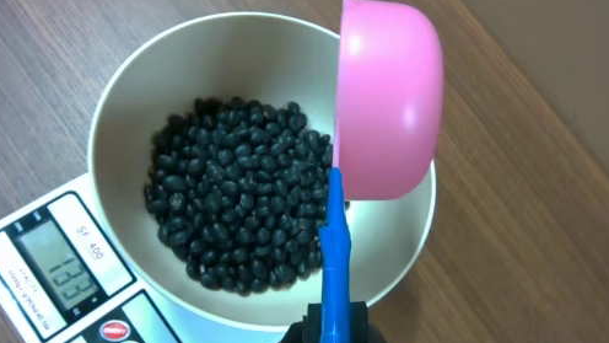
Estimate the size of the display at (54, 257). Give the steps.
True size ~ 5.0 cm
Opposite edges: (36, 227), (80, 301)
Size in the image = sqrt((80 - 36)**2 + (301 - 227)**2) = 86 px
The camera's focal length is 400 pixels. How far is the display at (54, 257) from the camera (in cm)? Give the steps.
Distance from the camera = focal length * true size / size in the image = 400 * 5.0 / 86 = 23.3 cm
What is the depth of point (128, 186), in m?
0.200
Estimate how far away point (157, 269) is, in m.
0.179
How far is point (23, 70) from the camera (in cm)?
27.1
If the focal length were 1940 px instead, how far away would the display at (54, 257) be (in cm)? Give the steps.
Distance from the camera = focal length * true size / size in the image = 1940 * 5.0 / 86 = 112.8 cm
